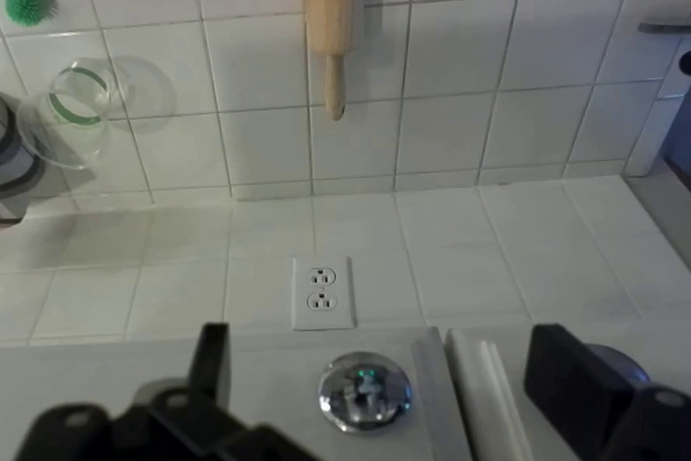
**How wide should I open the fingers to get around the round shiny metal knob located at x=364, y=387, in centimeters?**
3.1cm

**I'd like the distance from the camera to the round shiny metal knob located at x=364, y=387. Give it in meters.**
0.195m

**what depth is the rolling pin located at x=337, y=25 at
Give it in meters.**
0.565m

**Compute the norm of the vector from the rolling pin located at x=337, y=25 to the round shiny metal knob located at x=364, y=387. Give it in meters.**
0.471m

